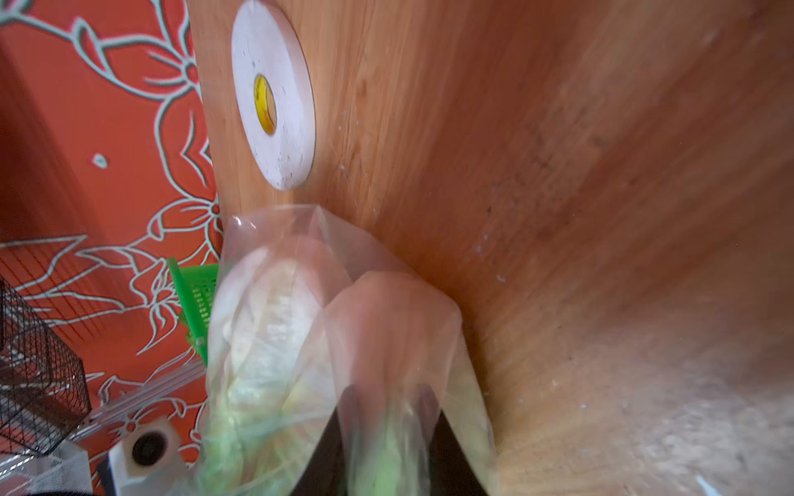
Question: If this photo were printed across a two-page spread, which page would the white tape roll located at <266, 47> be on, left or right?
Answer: left

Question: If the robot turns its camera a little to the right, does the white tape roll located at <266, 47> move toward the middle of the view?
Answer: no

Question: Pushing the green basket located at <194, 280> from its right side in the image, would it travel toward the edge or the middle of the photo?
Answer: the edge

